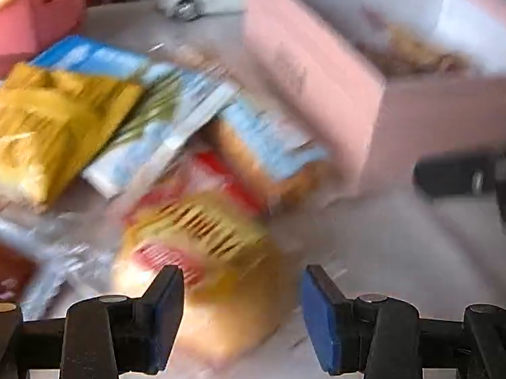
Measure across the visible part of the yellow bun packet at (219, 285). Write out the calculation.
Physical size ~ 6.9 cm
Edges: (138, 207), (270, 335)
Size in the image = sqrt((270 - 138)**2 + (335 - 207)**2) = 184 px
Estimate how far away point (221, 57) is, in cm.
37.3
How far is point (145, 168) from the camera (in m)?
0.239
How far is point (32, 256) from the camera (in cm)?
19.8
